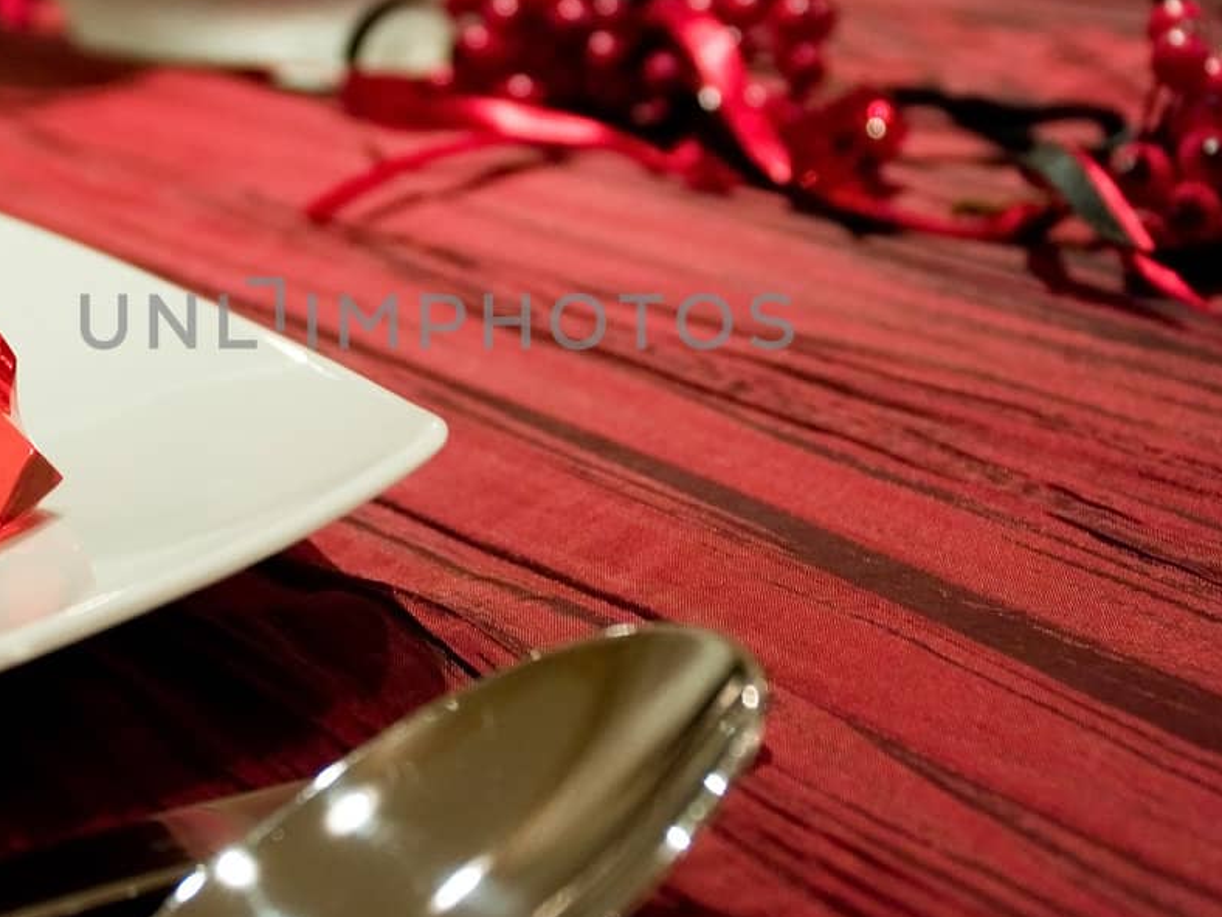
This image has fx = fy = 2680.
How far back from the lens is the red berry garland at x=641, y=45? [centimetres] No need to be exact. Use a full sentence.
In camera coordinates, the red berry garland at x=641, y=45 has a depth of 48 cm.
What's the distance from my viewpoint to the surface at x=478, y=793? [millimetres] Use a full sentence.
The range from the camera to the surface at x=478, y=793 is 277 mm.
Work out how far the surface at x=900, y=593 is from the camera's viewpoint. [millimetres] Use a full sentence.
The estimated depth of the surface at x=900, y=593 from the camera is 323 mm.
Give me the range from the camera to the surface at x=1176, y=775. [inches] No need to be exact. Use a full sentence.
The depth of the surface at x=1176, y=775 is 11 in.
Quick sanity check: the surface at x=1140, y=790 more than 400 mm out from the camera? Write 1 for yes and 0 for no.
0
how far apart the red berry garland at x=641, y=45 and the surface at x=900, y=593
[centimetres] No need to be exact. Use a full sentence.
The 3D distance between the red berry garland at x=641, y=45 and the surface at x=900, y=593 comes to 17 cm.
